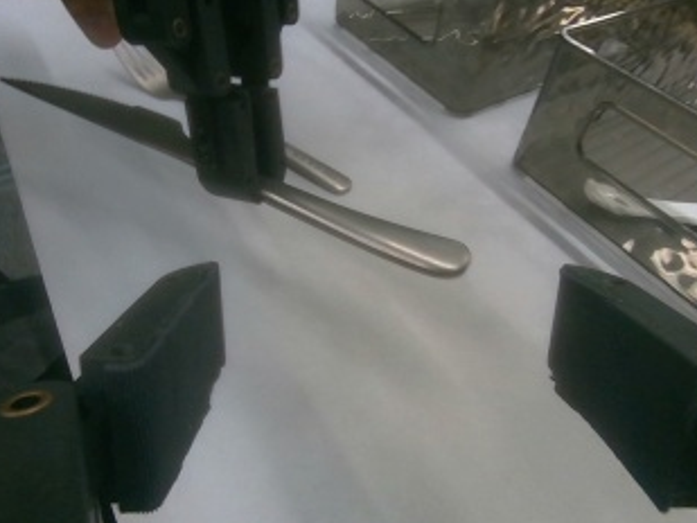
Prompt: I'd like the distance from the camera to the fork located at (314, 170). Use cm.
Response: 26.3 cm

Prompt: camera to the spot at pixel (517, 152) distance pls
Use cm.
Response: 27.5 cm

Prompt: Which is farther out, the spot at pixel (332, 122) or the knife located at (373, 231)?
Response: The spot at pixel (332, 122)

Prompt: whats closer to the camera the spot at pixel (504, 470) or the spot at pixel (357, 183)
Response: The spot at pixel (504, 470)

Prompt: Measure how far the spot at pixel (357, 183) and the knife located at (373, 231) are from each other. Use cm.
Response: 9.1 cm

Prompt: What's the straight distance from the spot at pixel (303, 253) over to the fork located at (314, 170)? Use cm.
Response: 5.6 cm

Prompt: Give me the depth of the spot at pixel (93, 377). Use cm.
Response: 6.4 cm

Prompt: Less than 10 cm between the lens and the spot at pixel (244, 314)? Write 1 for yes and 0 for no.
Response: 0

